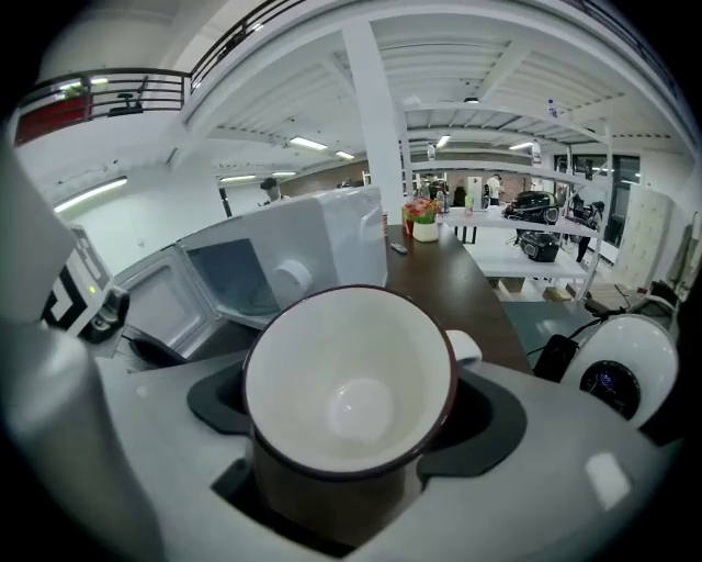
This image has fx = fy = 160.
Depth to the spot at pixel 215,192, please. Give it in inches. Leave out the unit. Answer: 110.8
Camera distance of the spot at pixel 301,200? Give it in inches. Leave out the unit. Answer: 4.9
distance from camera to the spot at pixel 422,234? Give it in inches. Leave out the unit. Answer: 26.8
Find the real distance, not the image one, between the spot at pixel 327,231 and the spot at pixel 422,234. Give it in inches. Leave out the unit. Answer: 26.1
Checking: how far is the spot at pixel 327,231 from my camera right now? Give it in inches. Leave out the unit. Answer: 5.0
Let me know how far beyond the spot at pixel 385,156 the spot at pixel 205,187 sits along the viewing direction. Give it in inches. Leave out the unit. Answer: 65.8
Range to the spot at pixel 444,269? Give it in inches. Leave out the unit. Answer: 17.8
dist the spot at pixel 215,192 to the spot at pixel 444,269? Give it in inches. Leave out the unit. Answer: 174.1
